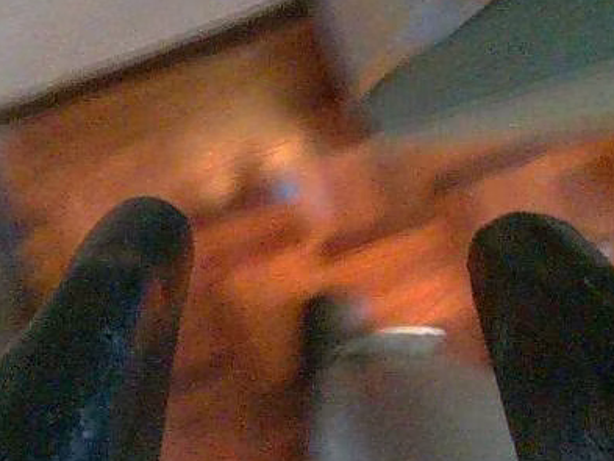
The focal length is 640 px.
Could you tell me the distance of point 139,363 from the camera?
0.071m

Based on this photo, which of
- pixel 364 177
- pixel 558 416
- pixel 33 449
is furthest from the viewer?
pixel 364 177

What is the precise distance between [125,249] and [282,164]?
56.6 centimetres

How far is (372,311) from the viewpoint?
65.5 centimetres

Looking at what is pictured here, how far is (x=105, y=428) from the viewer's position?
61 mm

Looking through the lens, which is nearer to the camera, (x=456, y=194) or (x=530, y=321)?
(x=530, y=321)

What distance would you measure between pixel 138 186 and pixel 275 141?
14.6cm

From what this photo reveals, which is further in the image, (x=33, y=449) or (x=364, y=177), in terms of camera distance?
(x=364, y=177)

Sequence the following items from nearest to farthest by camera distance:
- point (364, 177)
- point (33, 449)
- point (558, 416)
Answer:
point (33, 449), point (558, 416), point (364, 177)

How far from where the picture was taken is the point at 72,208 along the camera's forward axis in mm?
627

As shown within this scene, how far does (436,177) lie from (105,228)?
59.9 centimetres

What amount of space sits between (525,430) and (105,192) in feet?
1.938

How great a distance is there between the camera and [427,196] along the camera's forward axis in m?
0.659

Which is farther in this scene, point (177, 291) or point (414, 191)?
point (414, 191)

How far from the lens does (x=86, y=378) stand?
62mm

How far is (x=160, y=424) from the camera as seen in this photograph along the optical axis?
0.085m

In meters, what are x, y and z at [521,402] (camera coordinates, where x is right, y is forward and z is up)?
(0.030, 0.089, -0.024)

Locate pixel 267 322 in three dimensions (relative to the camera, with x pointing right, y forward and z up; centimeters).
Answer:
(-4.1, 64.9, -9.4)

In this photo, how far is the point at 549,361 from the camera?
0.264 feet

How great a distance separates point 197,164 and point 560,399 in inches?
22.84

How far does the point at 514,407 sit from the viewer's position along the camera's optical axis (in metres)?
0.092

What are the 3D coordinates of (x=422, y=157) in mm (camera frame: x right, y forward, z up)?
(119, 657, 76)
